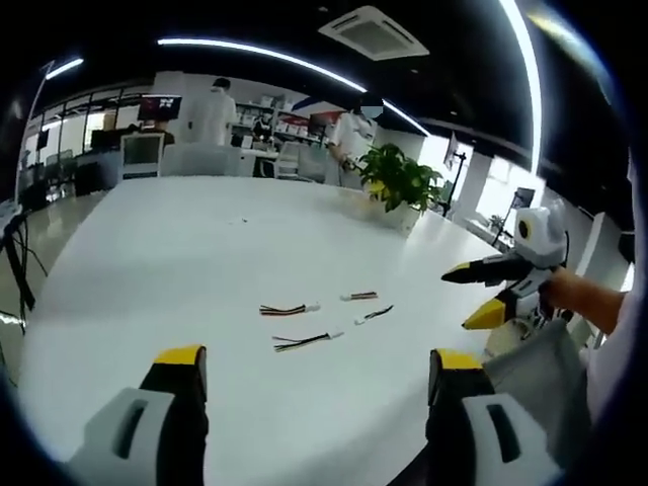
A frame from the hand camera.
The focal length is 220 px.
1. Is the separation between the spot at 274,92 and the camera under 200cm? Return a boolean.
False
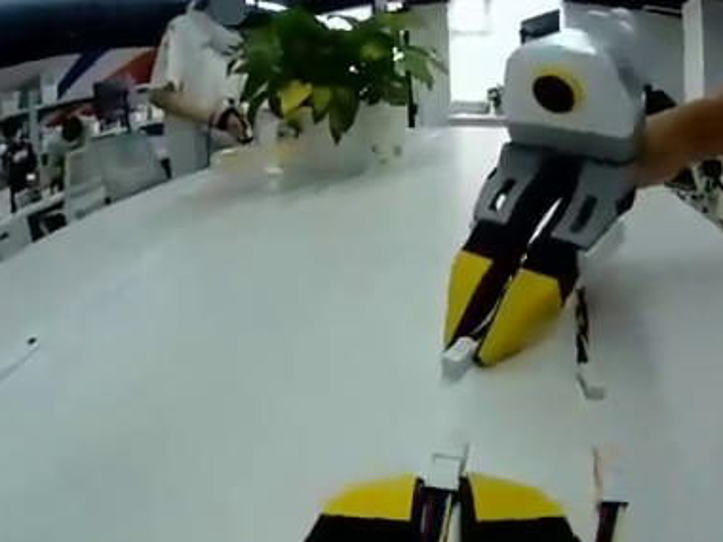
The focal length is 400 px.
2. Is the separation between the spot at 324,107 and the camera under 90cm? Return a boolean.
True
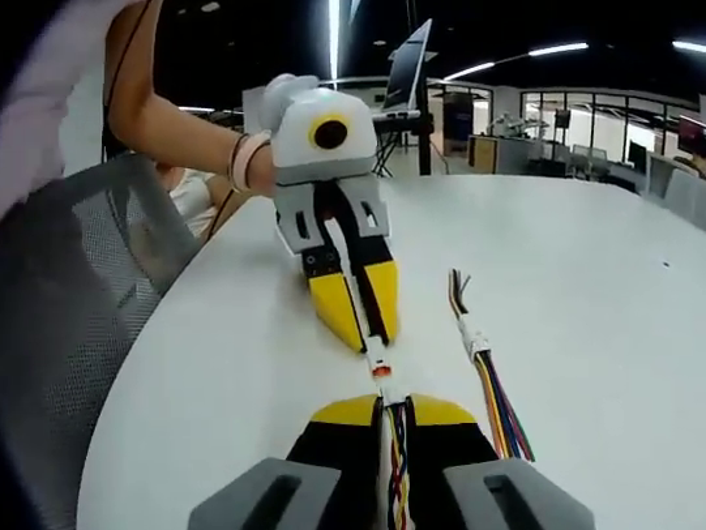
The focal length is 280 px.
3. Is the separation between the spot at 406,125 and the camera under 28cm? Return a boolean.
False
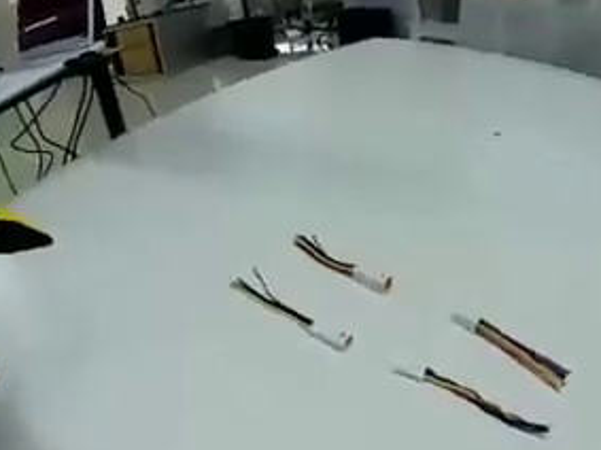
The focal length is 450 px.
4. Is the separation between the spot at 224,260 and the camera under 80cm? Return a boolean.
True
